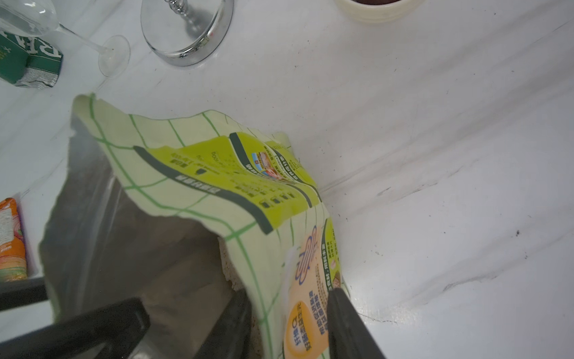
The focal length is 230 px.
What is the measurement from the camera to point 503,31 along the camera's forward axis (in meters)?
0.226

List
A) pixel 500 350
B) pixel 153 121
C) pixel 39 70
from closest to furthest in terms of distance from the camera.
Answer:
1. pixel 153 121
2. pixel 500 350
3. pixel 39 70

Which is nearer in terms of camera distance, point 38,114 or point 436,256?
point 436,256

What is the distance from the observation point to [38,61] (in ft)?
1.293

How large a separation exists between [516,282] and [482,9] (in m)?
0.260

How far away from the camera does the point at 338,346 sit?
3.13 inches

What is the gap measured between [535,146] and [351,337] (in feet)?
0.907

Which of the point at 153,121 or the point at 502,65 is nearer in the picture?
the point at 153,121

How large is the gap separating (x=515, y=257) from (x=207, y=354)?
28.7 cm

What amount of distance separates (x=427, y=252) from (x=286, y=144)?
0.191 metres

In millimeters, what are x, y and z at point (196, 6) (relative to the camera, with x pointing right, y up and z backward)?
(-128, 229, -315)

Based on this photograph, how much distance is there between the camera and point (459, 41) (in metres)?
0.237

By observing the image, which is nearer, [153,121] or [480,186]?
[153,121]

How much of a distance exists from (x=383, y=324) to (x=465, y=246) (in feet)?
0.374

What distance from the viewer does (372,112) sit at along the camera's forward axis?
0.260 m

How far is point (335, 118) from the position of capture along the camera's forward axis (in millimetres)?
271

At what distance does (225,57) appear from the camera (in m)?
0.320

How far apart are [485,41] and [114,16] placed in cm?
54.9

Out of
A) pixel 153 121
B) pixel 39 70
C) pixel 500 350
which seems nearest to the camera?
pixel 153 121

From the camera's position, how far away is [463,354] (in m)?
0.227

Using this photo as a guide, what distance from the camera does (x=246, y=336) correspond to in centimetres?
8.0

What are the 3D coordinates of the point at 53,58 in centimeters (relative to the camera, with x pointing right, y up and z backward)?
(-42.5, 20.6, -41.1)

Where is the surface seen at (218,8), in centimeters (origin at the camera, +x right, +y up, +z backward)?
(-9.3, 21.9, -30.5)
